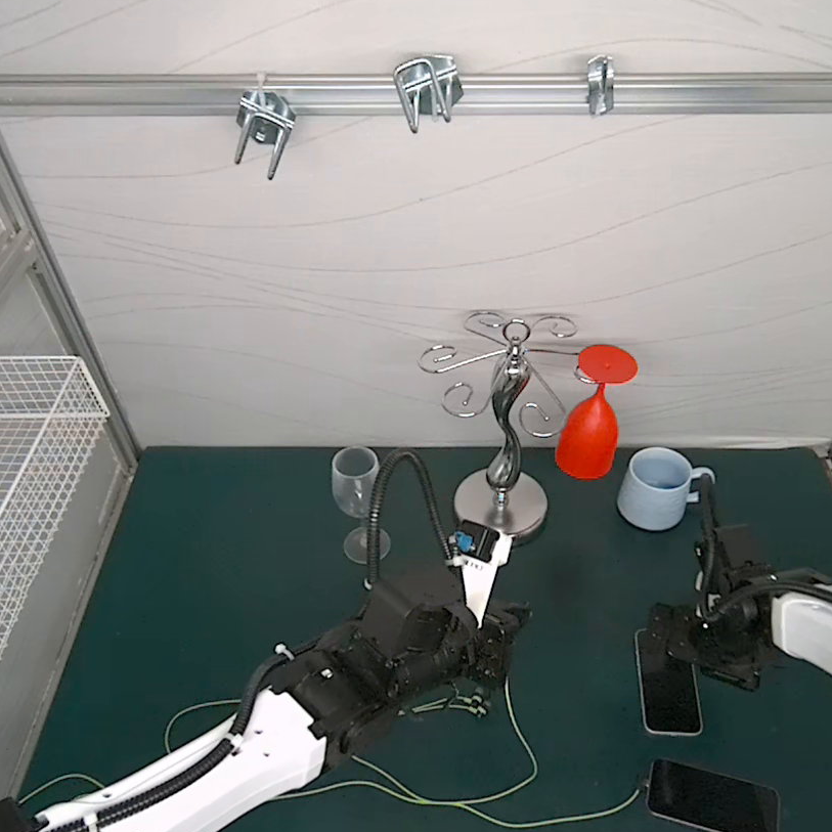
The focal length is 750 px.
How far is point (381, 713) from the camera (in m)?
0.574
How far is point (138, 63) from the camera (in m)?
0.823
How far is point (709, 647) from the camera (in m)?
0.818
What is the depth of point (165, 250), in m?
0.983
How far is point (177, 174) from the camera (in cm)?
90.9
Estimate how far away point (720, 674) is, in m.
0.857
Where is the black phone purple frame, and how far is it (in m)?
(687, 795), 1.062 m
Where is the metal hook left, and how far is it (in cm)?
(266, 117), 81.8 cm
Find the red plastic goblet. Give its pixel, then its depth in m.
(589, 430), 0.991 m
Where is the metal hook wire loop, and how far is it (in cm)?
(424, 87), 78.6 cm
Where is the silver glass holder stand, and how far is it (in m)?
(505, 371), 0.947 m
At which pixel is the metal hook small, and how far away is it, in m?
(600, 93), 0.796 m
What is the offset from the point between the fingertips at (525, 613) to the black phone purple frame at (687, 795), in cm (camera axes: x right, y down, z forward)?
25.5, 29.4, 29.1
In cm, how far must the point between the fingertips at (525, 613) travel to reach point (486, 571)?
11.1
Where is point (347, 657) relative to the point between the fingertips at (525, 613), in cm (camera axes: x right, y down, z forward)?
-15.9, 1.6, -15.9
